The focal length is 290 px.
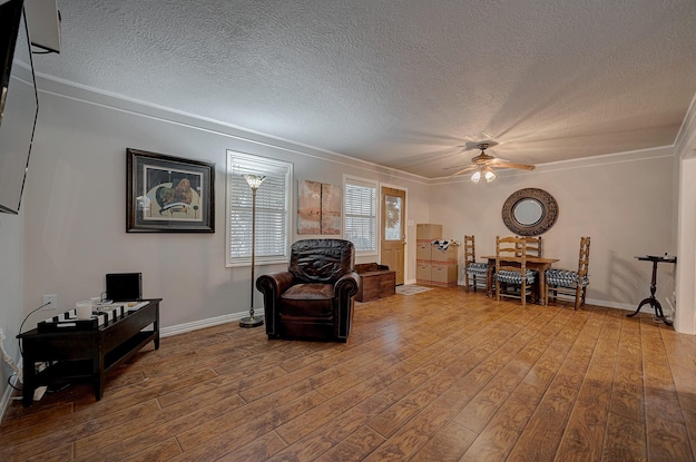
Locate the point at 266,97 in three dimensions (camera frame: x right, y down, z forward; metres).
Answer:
(-0.77, -1.28, 2.77)

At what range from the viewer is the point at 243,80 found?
97.4 inches

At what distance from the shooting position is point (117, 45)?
2033mm

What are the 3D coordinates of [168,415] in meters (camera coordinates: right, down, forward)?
(-1.08, 1.11, 1.75)

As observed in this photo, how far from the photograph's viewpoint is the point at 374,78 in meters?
2.40

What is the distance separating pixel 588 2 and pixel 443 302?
12.6 ft

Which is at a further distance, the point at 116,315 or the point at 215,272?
the point at 215,272

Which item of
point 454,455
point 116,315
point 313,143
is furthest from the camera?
point 313,143

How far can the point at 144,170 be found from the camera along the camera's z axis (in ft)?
9.57

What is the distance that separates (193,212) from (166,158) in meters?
0.61

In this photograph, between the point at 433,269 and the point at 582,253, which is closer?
the point at 582,253

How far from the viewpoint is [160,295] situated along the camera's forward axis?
9.97ft

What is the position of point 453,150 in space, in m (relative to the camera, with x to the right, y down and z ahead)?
(1.61, -1.22, 4.38)

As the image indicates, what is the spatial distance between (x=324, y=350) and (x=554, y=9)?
9.71 feet

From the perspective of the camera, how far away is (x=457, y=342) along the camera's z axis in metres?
2.91

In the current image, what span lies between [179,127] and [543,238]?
583 cm

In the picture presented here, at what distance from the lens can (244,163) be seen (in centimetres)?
373

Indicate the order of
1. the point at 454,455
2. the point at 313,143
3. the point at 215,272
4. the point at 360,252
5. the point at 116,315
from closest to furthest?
the point at 454,455 → the point at 116,315 → the point at 215,272 → the point at 313,143 → the point at 360,252

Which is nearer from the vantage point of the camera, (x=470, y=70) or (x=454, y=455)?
(x=454, y=455)

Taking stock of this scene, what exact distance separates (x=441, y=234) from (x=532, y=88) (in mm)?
4167

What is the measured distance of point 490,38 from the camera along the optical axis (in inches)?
73.5

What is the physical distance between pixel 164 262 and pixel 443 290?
4.63 m

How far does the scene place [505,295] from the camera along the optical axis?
4.83 meters
